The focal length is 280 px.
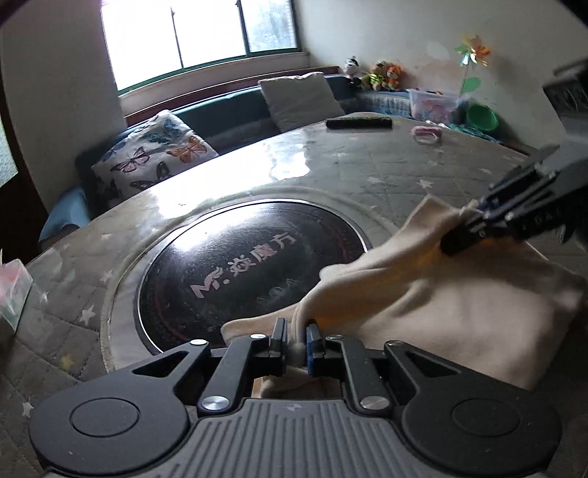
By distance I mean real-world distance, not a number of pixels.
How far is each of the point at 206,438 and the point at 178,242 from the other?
0.29m

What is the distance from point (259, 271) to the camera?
0.25 metres

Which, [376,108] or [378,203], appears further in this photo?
[376,108]

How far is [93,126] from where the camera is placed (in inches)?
49.51

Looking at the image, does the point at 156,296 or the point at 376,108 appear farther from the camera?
the point at 376,108

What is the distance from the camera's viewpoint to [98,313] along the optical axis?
225 mm

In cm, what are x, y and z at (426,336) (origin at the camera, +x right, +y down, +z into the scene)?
(7.6, 4.6, 14.2)

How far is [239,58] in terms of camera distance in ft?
7.26

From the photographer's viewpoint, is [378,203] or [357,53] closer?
[378,203]

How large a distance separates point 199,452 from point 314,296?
0.395ft

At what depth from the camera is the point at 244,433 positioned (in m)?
0.05

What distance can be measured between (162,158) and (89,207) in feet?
1.65

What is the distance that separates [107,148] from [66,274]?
1.46 metres

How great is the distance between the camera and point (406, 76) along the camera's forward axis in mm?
1797

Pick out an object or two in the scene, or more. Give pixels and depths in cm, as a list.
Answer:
- cream-coloured garment [422, 294]: 16.5 cm
- dark flat bar [359, 122]: 58.5 cm
- round table [367, 169]: 38.3 cm

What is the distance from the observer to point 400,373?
76 millimetres

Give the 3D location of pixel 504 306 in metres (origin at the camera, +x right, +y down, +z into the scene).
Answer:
(0.140, 0.033, 0.142)

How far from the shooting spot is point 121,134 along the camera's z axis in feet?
4.37
